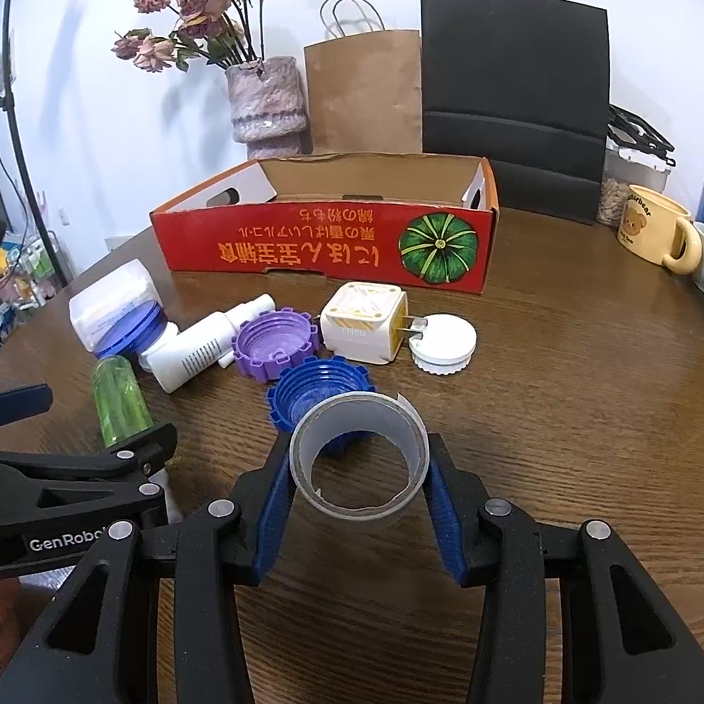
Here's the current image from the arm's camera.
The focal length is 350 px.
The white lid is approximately 0.034 m in width.
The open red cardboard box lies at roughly 0.263 m from the camera.
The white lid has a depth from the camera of 0.194 m.
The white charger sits 0.191 m from the camera.
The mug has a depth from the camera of 0.288 m.
